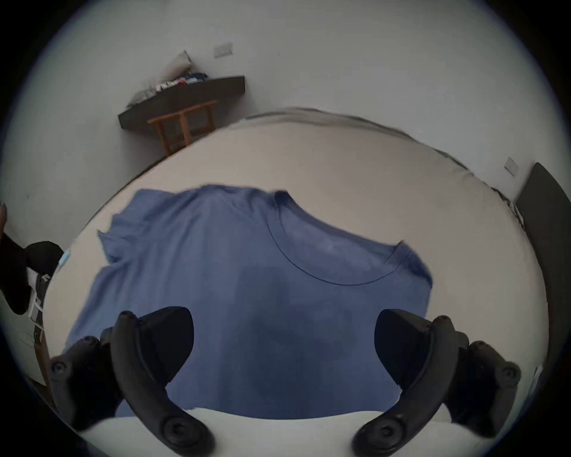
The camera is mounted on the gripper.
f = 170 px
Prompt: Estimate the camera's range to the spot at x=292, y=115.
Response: The spot at x=292, y=115 sits about 0.655 m away.

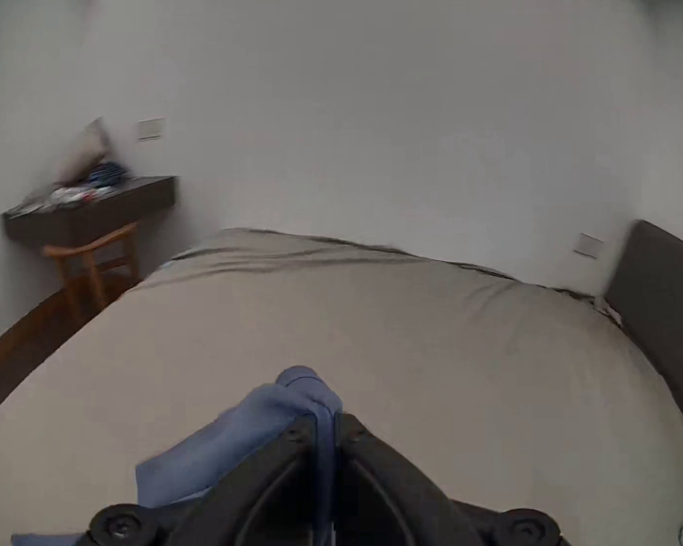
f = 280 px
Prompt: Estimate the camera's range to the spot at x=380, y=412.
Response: The spot at x=380, y=412 sits about 0.466 m away.

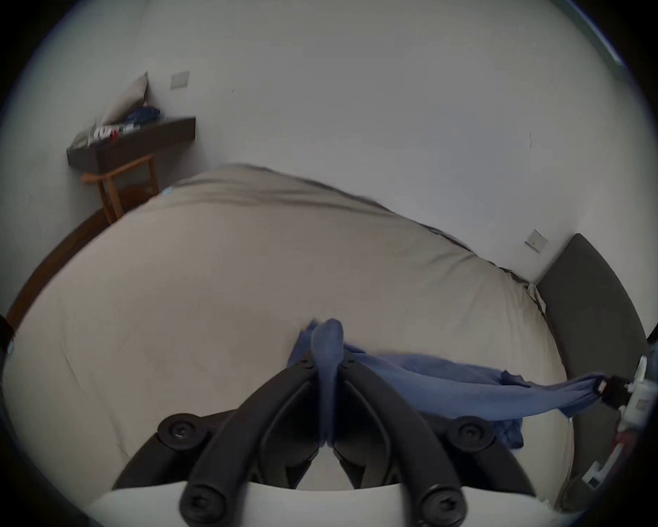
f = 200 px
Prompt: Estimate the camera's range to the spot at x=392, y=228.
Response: The spot at x=392, y=228 sits about 0.752 m away.

